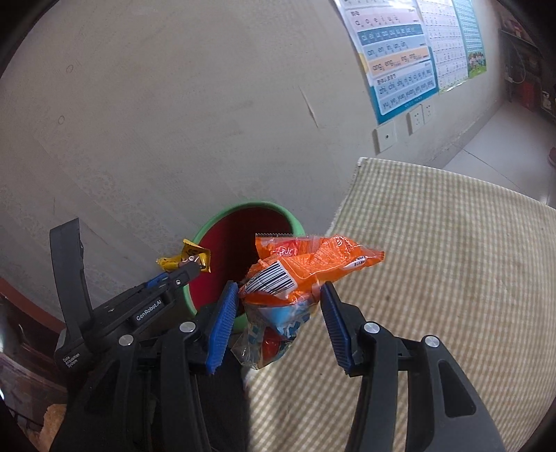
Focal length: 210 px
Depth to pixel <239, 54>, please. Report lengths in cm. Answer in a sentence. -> The distance from the camera to pixel <239, 54> is 29.8 cm.
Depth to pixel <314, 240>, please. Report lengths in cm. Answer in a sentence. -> The distance from the camera to pixel <314, 240> is 15.7 cm.
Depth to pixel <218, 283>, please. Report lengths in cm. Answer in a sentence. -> The distance from the camera to pixel <218, 283> is 45.4 cm.
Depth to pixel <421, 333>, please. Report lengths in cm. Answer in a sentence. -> The distance from the camera to pixel <421, 333> is 18.4 cm.
